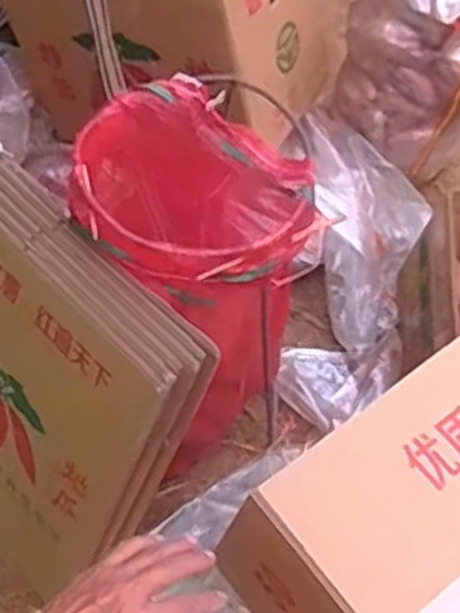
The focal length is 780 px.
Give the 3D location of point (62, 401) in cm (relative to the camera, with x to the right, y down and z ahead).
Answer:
(-22.7, 12.8, 104.2)

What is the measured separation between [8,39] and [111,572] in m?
1.323

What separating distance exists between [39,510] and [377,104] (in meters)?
0.925

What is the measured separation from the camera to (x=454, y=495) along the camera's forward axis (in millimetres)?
608

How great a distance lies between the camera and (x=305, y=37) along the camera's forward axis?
1.453 metres

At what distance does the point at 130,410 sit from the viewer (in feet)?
3.093

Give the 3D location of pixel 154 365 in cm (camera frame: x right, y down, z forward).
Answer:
(-8.9, 6.9, 91.5)

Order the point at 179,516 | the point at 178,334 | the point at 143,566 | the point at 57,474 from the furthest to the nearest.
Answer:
the point at 179,516
the point at 57,474
the point at 178,334
the point at 143,566

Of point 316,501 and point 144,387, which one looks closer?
point 316,501

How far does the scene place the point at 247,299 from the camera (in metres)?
1.147

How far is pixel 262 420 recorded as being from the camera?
1389mm

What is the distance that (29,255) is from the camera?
0.989 meters

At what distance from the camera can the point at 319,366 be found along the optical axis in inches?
58.76

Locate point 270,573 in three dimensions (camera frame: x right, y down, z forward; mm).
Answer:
(36, 235, 677)

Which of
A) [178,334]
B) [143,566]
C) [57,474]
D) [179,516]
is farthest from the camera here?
[179,516]

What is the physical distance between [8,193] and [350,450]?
2.041 feet

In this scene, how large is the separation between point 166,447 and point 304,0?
2.709 feet

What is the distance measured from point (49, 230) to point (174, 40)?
2.468 ft

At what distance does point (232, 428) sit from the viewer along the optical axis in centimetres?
138.3

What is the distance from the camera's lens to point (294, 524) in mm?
591

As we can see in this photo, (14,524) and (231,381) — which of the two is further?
(14,524)

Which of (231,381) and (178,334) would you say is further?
(231,381)
